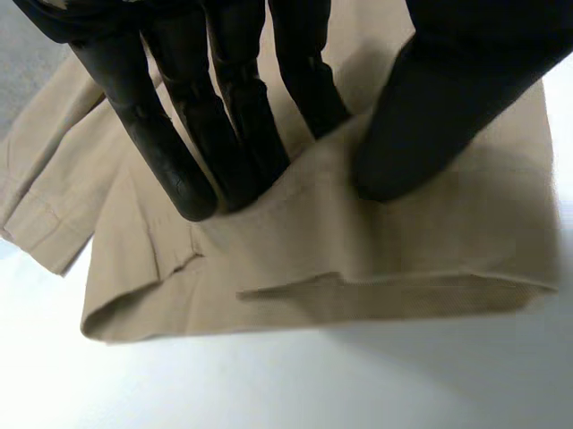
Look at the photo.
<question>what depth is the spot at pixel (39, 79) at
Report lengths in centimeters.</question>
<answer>It's 59.6 cm away.</answer>
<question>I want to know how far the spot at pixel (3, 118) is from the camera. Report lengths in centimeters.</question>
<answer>I'd estimate 58.2 cm.</answer>
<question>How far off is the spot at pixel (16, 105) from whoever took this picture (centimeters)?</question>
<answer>The spot at pixel (16, 105) sits about 58.7 cm away.</answer>
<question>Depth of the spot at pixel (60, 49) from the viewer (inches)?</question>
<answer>Close to 23.6 in.</answer>
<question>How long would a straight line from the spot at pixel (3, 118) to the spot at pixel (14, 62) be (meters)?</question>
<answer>My estimate is 0.094 m.</answer>
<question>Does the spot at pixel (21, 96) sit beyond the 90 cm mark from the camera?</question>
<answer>no</answer>
